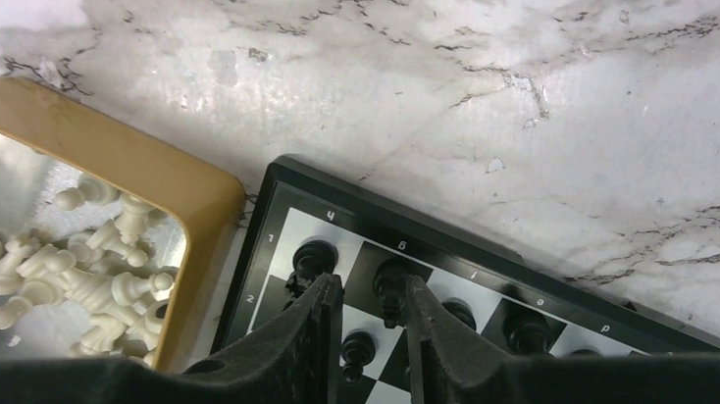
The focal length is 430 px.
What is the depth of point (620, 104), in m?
0.167
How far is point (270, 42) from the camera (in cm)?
16.8
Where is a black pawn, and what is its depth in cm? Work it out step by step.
Location: (358, 344)
Endpoints: (358, 331), (358, 382)
Size in pixels = 382 - 331 = 51 px
Real size: about 2.2 cm
Depth = focal length * real size / size in pixels = 430 * 2.2 / 51 = 18.5 cm
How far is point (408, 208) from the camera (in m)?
0.184
